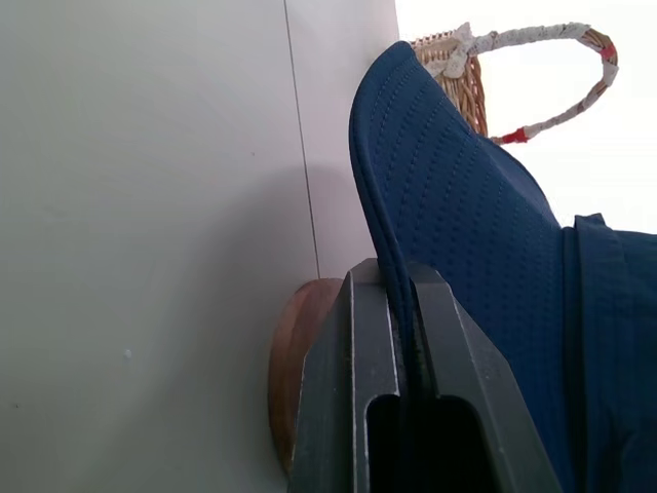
**What's the range from the camera to the spot at 605,392?**
The photo places the spot at 605,392 at a depth of 13.9 centimeters.

**please estimate depth for the spot at 270,140**
The range from the camera to the spot at 270,140 is 22.6 centimeters.

**At what distance from the camera does the spot at 40,19 appear?**
The range from the camera to the spot at 40,19 is 11.1 centimeters.

**Is the distance from the camera to the spot at 114,362 smaller than the distance from the camera to the spot at 596,426? (Y/N)**
Y.

**Under 5.6 centimeters from the camera, the spot at 461,156? (Y/N)**
N.

**Tell me the distance from the viewpoint to the spot at 120,228.**
The estimated depth of the spot at 120,228 from the camera is 12.4 centimeters.

